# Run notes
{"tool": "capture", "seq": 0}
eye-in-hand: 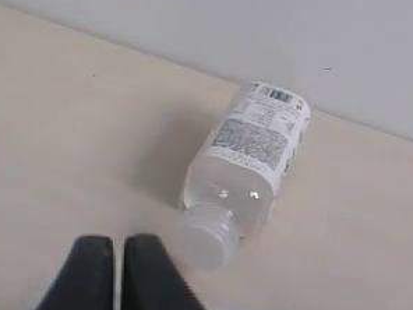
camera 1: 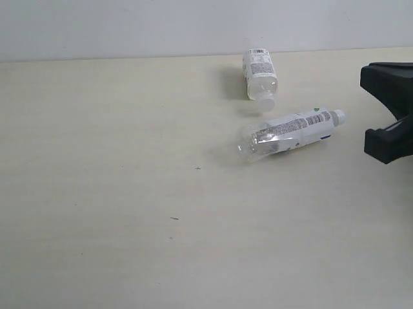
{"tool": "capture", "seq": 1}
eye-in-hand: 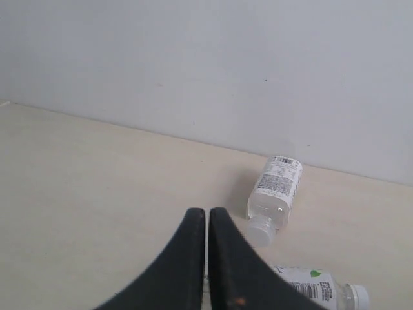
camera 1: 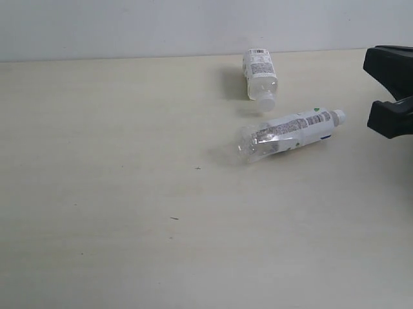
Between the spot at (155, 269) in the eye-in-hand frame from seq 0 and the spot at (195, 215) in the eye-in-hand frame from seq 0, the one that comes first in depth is the spot at (155, 269) in the eye-in-hand frame from seq 0.
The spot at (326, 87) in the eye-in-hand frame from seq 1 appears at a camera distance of 55 centimetres.
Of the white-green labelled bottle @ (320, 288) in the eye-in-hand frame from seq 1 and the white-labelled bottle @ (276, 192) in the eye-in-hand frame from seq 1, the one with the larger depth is the white-labelled bottle.
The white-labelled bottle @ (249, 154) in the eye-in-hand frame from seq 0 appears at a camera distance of 48 centimetres.
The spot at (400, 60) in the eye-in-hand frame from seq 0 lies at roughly 61 centimetres from the camera.
